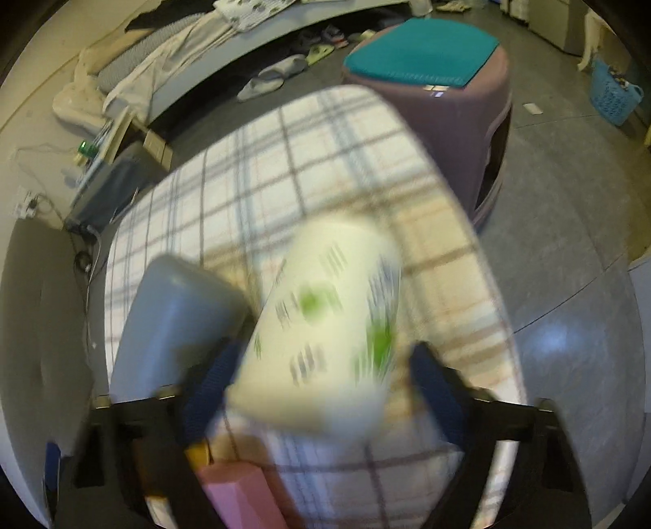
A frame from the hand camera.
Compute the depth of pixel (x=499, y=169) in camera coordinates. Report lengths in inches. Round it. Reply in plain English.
From the lens, pixel (x=499, y=169) is about 19 inches away.
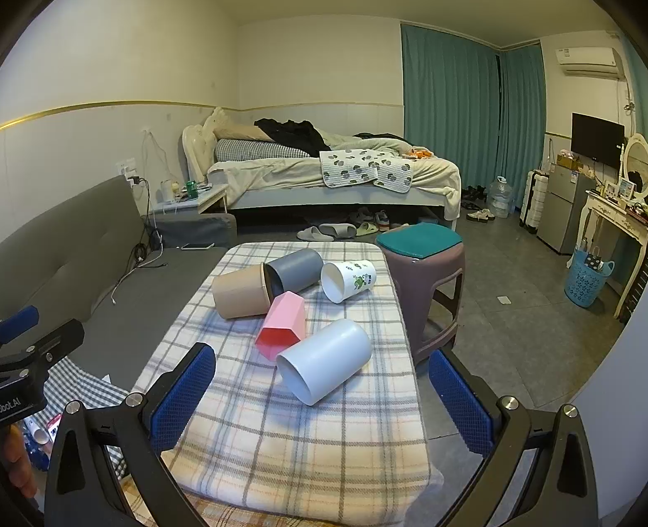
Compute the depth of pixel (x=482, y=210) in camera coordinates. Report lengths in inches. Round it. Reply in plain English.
From the lens, pixel (x=482, y=210) is about 94 inches away.
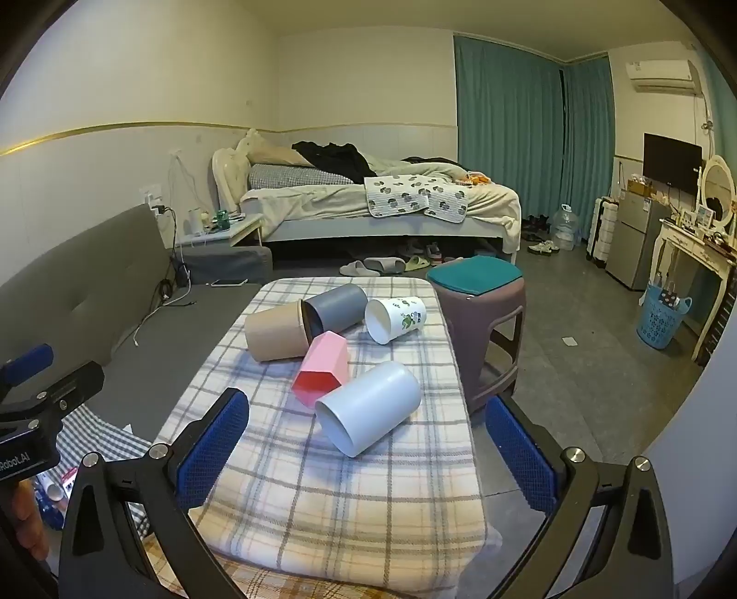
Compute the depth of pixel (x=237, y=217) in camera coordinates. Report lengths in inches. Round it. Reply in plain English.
From the lens, pixel (x=237, y=217) is about 60 inches away.
